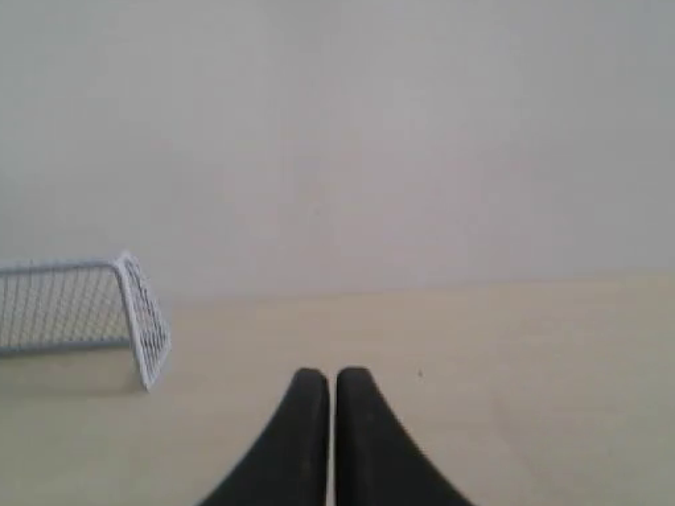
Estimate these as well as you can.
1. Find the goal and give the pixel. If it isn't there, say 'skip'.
(44,309)
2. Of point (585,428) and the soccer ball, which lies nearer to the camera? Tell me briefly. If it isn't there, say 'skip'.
skip
